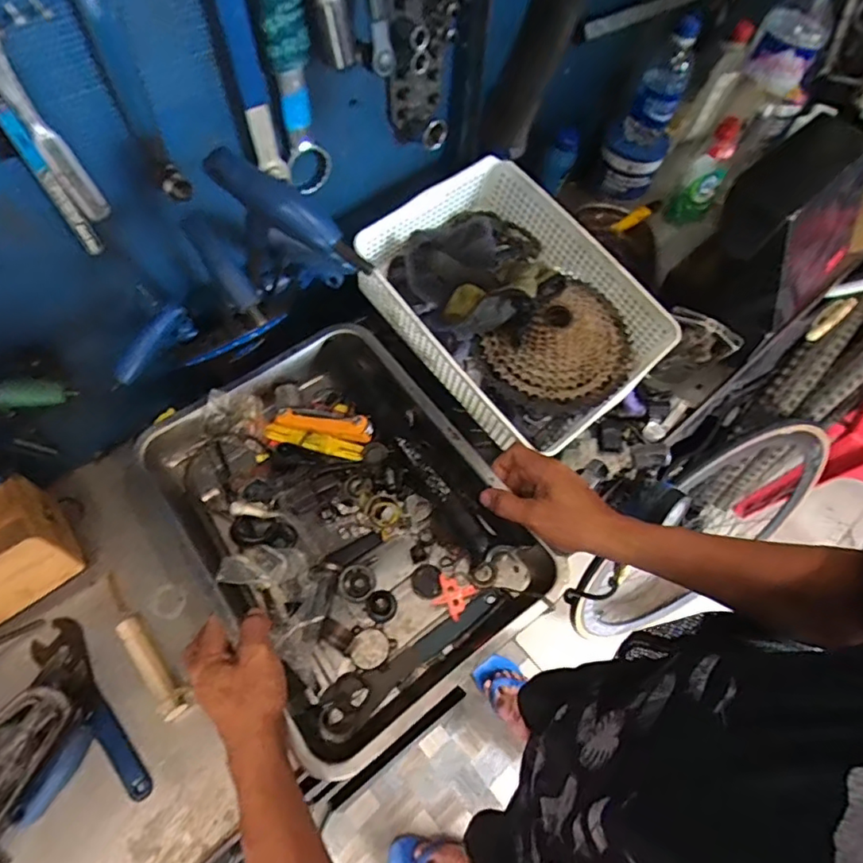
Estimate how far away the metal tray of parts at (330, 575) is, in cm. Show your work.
Edges: (264, 365), (451, 693)
Physical size across the line of sight ≈ 39.0 cm
Size in the image = √((451 − 264)² + (693 − 365)²) = 378 px
Focal length ≈ 550 px
Depth = focal length × physical size / size in the image = 550 × 39.0 / 378 = 56.7 cm
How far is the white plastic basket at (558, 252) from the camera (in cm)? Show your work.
Edges: (417, 194), (610, 411)
Physical size across the line of sight ≈ 35.0 cm
Size in the image = √((610 − 417)² + (411 − 194)²) = 290 px
Depth = focal length × physical size / size in the image = 550 × 35.0 / 290 = 66.4 cm
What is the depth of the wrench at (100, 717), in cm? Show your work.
Edges: (55, 618), (139, 801)
Physical size across the line of sight ≈ 19.4 cm
Size in the image = √((139 − 55)² + (801 − 618)²) = 201 px
Depth = focal length × physical size / size in the image = 550 × 19.4 / 201 = 53.1 cm
